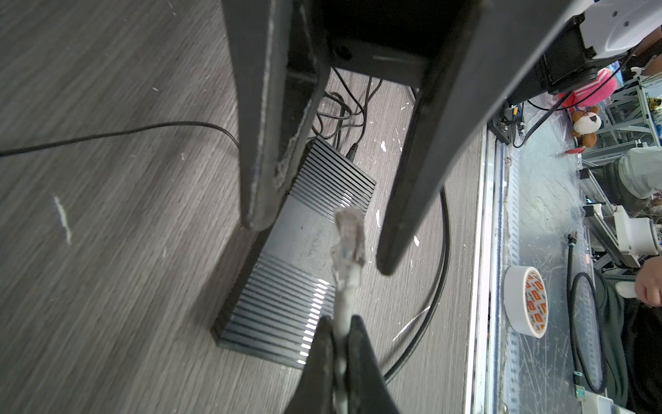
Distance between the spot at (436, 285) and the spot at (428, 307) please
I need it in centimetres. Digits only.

2.7

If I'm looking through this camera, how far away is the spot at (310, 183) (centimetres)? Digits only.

16.8

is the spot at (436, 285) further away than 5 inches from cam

Yes

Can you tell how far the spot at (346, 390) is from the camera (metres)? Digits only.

0.068

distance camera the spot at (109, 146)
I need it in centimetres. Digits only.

13.1

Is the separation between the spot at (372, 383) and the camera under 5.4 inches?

Yes

